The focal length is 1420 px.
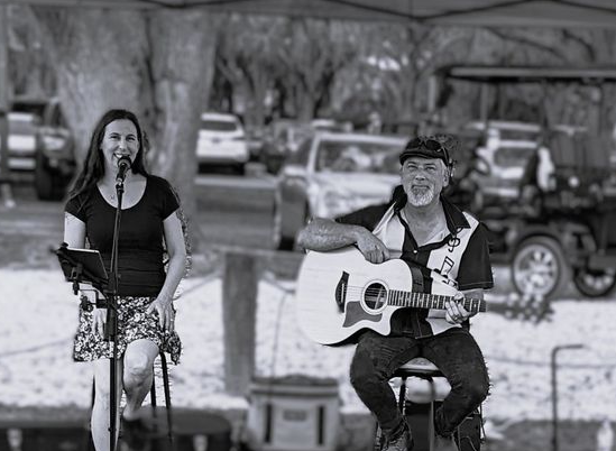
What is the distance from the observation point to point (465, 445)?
1.13m

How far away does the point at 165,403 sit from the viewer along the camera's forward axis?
115 centimetres

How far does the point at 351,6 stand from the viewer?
23.7 feet

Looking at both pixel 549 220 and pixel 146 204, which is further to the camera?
pixel 549 220

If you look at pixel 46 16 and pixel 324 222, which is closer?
pixel 324 222

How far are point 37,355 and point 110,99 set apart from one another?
18.7 m

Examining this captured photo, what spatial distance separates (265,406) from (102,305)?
46.8 feet

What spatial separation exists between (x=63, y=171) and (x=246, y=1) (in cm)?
359

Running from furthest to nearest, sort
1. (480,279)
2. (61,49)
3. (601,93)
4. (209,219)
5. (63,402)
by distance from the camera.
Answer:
(209,219)
(63,402)
(61,49)
(601,93)
(480,279)

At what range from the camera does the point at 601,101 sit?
10.9ft

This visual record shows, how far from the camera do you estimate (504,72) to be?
3.04m

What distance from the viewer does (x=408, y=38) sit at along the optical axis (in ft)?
225

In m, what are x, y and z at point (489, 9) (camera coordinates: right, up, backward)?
(0.99, 1.18, -7.70)

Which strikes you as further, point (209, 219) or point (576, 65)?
point (209, 219)

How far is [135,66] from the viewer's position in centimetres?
345

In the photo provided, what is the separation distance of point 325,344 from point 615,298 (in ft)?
94.2

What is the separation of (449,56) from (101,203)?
243 feet

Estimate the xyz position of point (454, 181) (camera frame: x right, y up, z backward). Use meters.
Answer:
(0.13, 0.04, -1.23)

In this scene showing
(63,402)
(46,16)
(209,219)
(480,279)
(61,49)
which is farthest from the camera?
(209,219)

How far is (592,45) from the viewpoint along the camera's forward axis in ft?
104

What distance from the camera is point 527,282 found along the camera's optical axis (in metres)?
2.74

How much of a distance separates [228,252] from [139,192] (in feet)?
42.2

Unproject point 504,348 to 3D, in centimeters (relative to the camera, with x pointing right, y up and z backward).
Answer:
(321, -200, -2326)
